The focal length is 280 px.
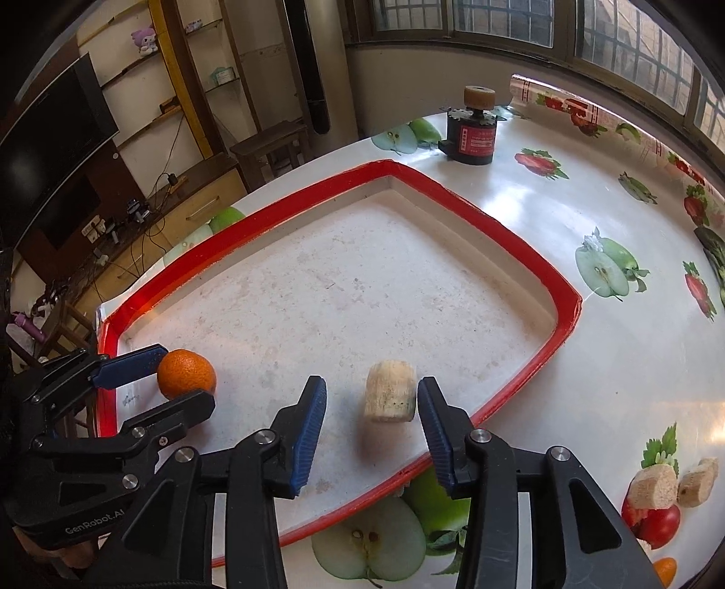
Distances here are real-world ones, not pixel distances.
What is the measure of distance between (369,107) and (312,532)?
2171 millimetres

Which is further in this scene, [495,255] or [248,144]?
[248,144]

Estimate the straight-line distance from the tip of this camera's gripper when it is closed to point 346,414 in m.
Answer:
0.022

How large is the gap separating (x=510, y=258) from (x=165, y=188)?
2.024 meters

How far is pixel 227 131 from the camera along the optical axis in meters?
1.418

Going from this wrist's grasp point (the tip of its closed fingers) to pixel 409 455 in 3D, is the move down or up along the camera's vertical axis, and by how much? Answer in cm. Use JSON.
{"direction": "down", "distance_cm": 3.3}

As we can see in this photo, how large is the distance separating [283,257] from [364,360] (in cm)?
10.9

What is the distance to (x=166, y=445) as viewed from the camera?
9.1cm

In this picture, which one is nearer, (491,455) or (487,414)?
(491,455)

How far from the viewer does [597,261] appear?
7.06 inches

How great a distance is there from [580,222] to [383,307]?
0.721 feet

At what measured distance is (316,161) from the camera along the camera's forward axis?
10.05 inches

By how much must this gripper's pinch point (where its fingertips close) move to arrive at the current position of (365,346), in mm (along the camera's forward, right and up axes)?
(29, -3, 17)

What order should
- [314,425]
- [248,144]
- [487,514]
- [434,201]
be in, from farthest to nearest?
[248,144]
[434,201]
[314,425]
[487,514]

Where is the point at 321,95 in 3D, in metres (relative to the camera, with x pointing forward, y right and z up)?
(1.339, -0.306, 1.356)

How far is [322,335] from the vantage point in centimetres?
16.5

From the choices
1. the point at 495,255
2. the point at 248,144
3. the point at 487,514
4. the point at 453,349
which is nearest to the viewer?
the point at 487,514

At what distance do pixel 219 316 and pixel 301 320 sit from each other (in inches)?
2.61

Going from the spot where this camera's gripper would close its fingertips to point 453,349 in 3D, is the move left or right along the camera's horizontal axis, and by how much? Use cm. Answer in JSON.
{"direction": "right", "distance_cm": 4.6}

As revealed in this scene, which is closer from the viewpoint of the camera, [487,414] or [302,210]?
[487,414]

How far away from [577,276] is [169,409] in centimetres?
27.8

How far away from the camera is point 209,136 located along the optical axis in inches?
53.04

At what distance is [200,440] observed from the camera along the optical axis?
13.1cm

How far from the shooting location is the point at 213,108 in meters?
1.225

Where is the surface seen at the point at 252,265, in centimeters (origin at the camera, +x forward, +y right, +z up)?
(20.8, -9.4, 3.8)

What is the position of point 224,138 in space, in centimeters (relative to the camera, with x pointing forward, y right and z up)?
(143.4, -98.6, 117.9)

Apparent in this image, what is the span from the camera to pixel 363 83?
1.446 metres
